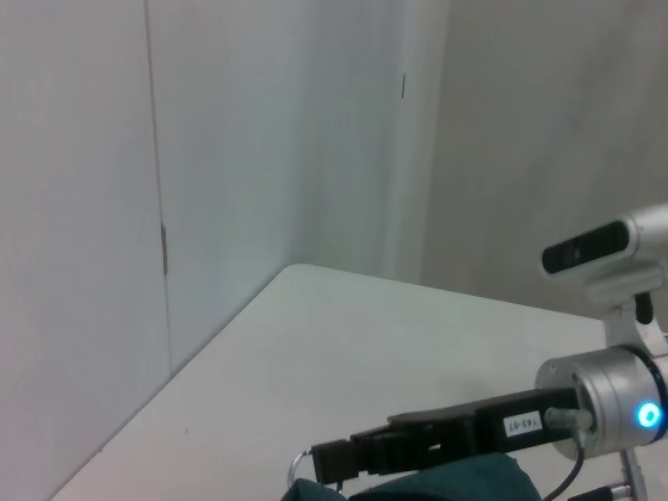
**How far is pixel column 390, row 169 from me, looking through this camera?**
Around 46.3 in.

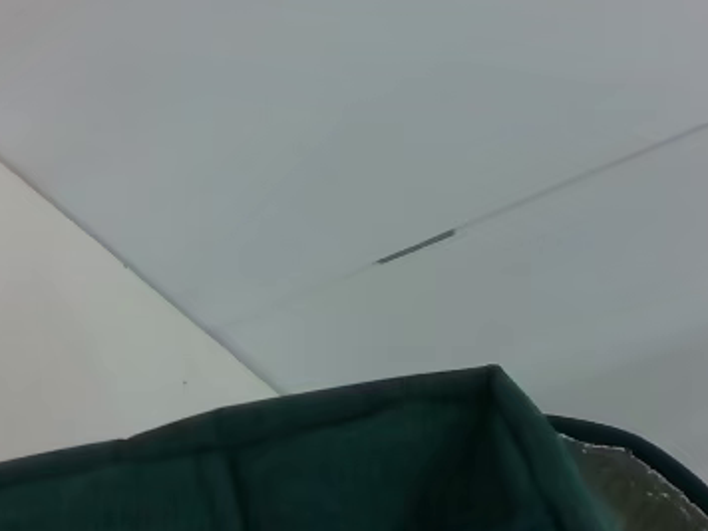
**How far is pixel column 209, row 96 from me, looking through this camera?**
Around 18.3 in.

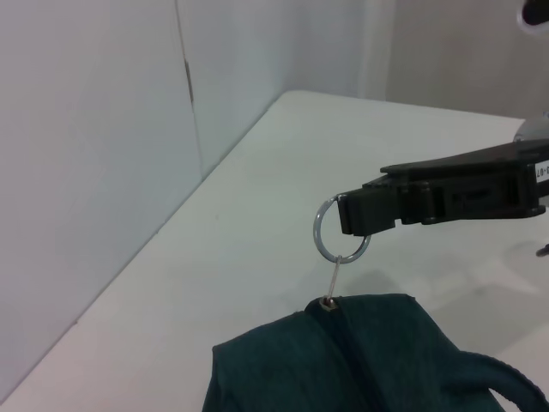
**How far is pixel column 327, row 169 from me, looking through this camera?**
Around 24.4 in.

